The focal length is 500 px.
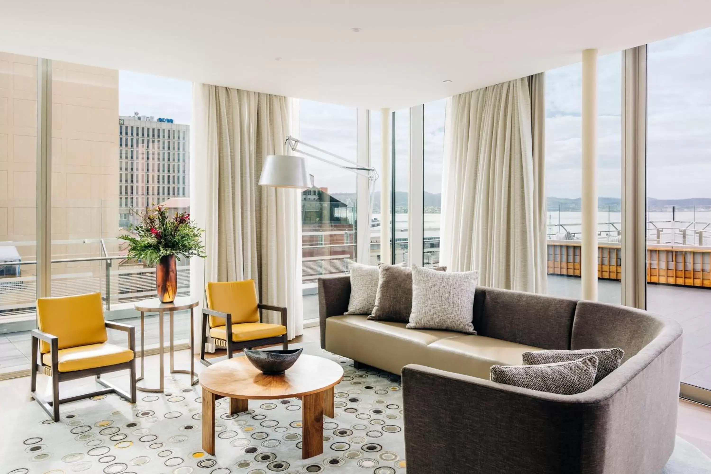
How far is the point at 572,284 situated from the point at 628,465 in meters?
2.79

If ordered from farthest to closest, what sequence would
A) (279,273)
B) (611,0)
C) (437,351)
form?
(279,273) → (437,351) → (611,0)

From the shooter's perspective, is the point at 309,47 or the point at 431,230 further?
the point at 431,230

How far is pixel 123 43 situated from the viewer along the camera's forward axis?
3529 mm

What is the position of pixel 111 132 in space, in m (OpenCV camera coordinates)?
(-2.20, -0.94, 4.47)

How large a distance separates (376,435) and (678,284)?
8.20ft

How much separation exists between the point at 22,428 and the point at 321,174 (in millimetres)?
3831

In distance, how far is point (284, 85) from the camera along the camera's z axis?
4.76m

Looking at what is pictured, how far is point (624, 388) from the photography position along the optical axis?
1.65 m

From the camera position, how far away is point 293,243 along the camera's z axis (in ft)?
17.7

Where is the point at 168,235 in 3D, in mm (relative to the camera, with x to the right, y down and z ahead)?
(-1471, -12, 3914)

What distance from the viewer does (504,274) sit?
4.62 meters

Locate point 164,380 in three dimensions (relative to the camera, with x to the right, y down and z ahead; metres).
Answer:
(-1.50, 1.13, 3.90)

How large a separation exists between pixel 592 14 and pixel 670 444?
243 cm

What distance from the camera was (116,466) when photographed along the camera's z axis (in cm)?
253

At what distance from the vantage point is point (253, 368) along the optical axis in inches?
121

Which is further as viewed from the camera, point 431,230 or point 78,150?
point 431,230

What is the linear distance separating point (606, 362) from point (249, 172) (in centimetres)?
389

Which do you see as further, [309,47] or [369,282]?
[369,282]

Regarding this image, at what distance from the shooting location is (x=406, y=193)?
6113 mm

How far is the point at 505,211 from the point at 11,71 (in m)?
4.32

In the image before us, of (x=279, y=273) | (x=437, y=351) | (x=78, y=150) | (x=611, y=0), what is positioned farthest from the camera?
(x=279, y=273)

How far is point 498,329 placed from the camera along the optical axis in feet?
12.1
